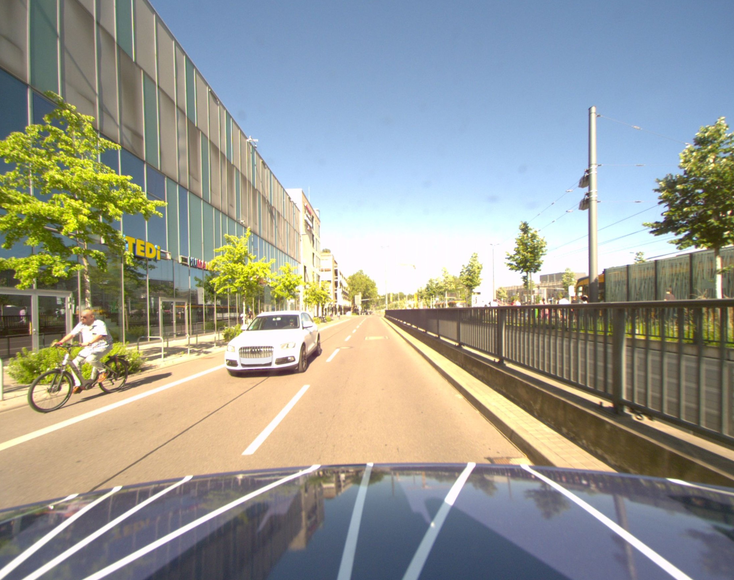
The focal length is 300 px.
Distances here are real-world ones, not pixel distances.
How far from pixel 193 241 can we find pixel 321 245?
47.2m

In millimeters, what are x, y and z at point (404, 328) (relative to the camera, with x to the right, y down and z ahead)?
(2416, 2531, 19120)

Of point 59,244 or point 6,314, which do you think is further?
point 6,314

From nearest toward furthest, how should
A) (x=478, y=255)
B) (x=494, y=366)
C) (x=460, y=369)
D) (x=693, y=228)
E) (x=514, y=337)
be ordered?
(x=514, y=337) → (x=494, y=366) → (x=460, y=369) → (x=693, y=228) → (x=478, y=255)

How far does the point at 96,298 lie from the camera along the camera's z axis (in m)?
15.3

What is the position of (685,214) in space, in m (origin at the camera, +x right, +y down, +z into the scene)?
(8.59, -2.00, 8.21)

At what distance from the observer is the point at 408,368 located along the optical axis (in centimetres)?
819

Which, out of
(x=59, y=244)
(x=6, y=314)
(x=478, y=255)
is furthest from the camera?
(x=6, y=314)

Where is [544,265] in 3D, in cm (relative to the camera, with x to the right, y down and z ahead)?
(1005, -137, 1708)

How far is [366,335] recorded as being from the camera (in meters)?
18.9

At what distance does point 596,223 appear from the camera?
42.4ft

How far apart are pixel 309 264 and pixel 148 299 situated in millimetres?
37718

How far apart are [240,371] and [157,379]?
3.36 meters

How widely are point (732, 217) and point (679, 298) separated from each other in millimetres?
3290

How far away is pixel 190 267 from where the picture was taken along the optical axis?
1905cm

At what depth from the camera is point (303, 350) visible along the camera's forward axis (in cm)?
798

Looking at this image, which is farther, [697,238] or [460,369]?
[697,238]

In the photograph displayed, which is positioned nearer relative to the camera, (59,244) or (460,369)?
(460,369)

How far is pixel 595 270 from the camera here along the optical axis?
12.7 m

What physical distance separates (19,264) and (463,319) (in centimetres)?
1006

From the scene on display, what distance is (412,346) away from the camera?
11.8 meters

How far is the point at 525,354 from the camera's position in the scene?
4.15 meters

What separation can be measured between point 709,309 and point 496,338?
7.71 m
